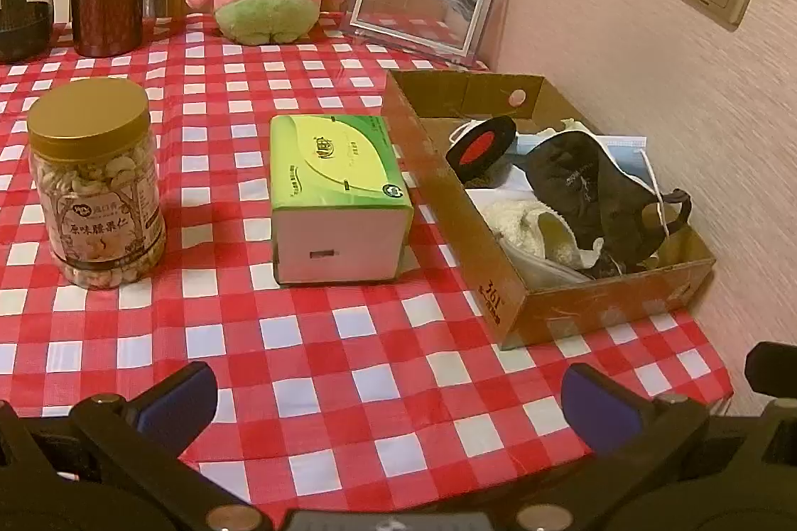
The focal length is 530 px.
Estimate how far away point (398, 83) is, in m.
0.575
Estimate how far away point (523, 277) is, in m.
0.375
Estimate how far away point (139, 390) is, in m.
0.308
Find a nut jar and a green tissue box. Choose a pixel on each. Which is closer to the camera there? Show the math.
Nut jar: at (94, 191), depth ≈ 31.3 cm
Green tissue box: at (335, 198), depth ≈ 35.2 cm
Comparison: 31.3 < 35.2
Closer: nut jar
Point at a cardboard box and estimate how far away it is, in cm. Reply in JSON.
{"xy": [606, 299], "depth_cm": 37.6}
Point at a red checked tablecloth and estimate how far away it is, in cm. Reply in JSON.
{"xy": [332, 351], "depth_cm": 35.9}
